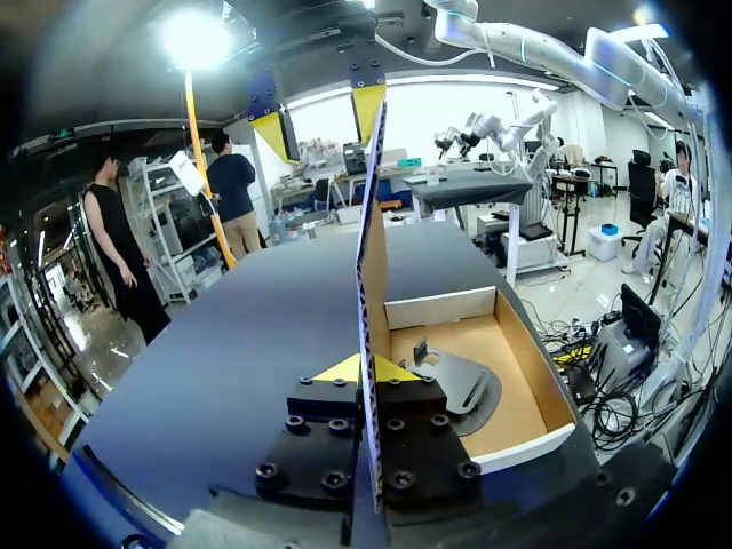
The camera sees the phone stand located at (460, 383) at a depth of 17.5 cm.
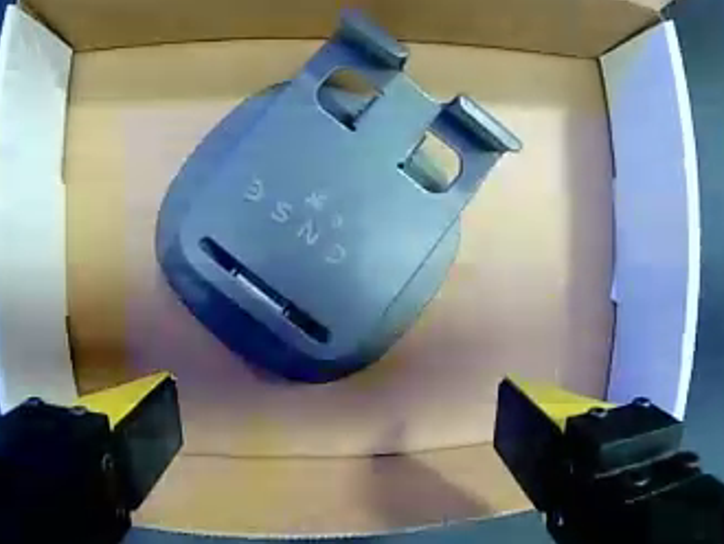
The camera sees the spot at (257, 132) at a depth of 10.8 cm.
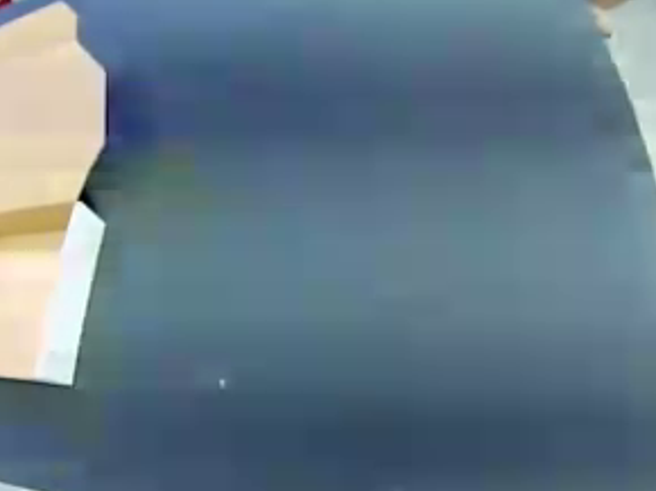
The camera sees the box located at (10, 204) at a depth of 34.6 cm.
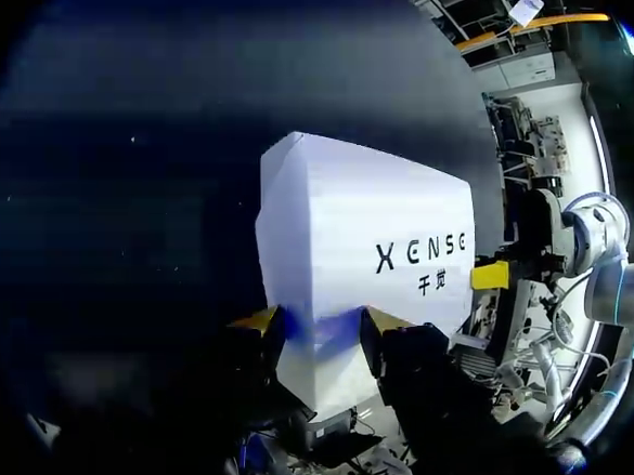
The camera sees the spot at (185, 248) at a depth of 10.1 cm.
